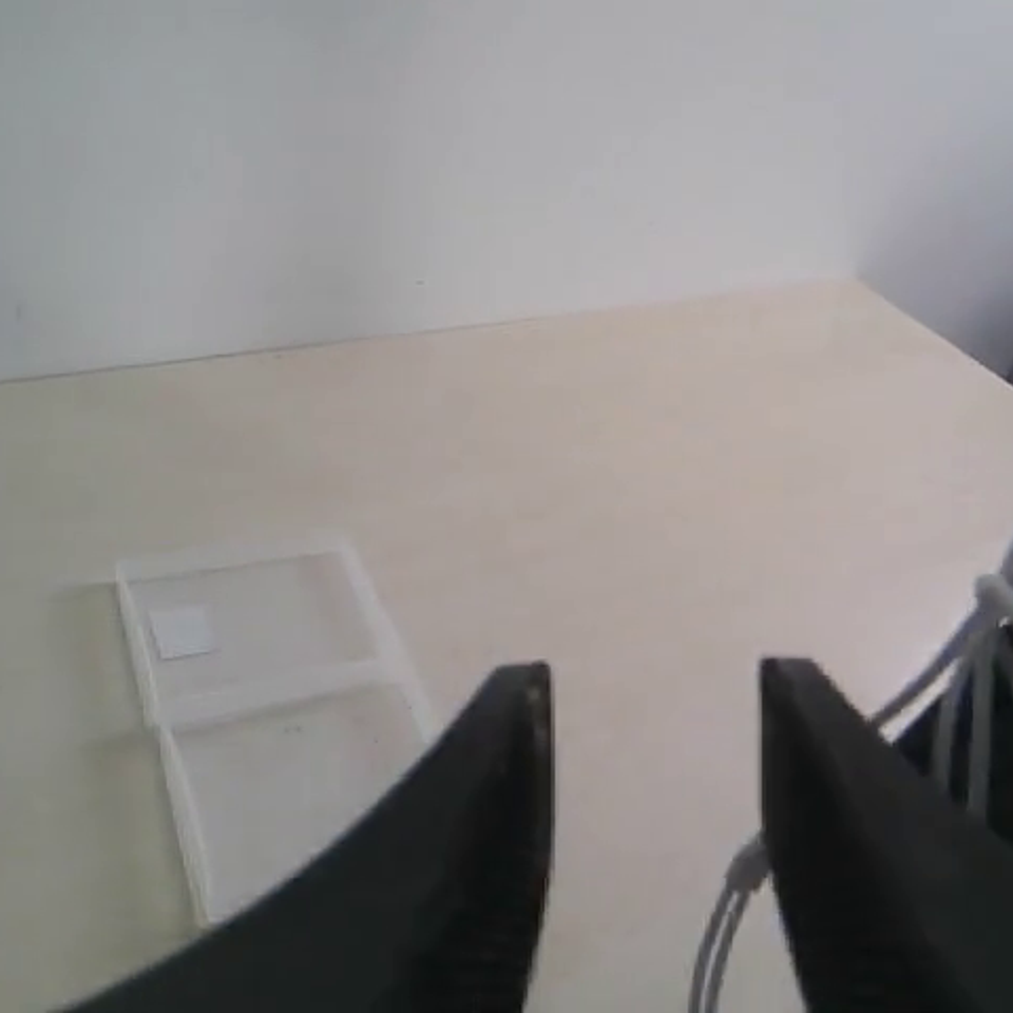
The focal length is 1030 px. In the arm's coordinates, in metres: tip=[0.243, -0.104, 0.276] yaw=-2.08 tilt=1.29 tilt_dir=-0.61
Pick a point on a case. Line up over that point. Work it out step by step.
Case: pixel (245, 674)
Spot straight below the gripper: below the image
Gap right in the image ≈ -0.087 m
Gap up in the image ≈ 0.249 m
Image right, in the arm's axes = (cos(yaw), sin(yaw)) = (cos(-2.08), sin(-2.08)) = (-0.487, -0.873)
Image up, in the arm's axes = (-sin(yaw), cos(yaw)) = (0.873, -0.487)
Move = gap right × image right + gap up × image up = -0.087 × (-0.487, -0.873) + 0.249 × (0.873, -0.487) = (0.260, -0.045) m
Target = tip + move = (0.243, -0.104) + (0.260, -0.045) = (0.503, -0.149) m
Length of the move = √(0.260² + (-0.045)²) = 0.264 m
Lined up before moving (within 0.02 m)? 0.264 ≥ 0.02, so no
